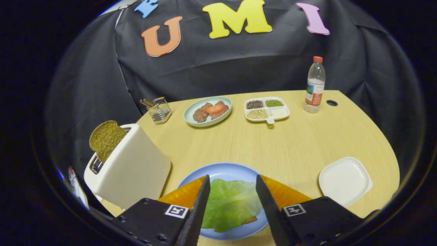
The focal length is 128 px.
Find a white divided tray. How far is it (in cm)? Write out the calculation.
Location: (267, 109)
Edges: (244, 111), (289, 108)
Apparent size = sqrt((289 - 244)^2 + (111 - 108)^2) = 45 px
True size: about 16.7 cm
Depth = focal length * true size / apparent size = 128 * 16.7 / 45 = 47.5 cm
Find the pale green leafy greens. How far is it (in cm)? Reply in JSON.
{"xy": [229, 203], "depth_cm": 18.4}
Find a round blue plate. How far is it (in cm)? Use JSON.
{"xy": [224, 171], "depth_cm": 26.5}
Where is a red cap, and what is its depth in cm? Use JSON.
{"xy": [317, 60], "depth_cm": 29.9}
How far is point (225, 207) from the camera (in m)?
0.178
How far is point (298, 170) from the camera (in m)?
0.242
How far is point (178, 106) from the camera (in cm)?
64.3
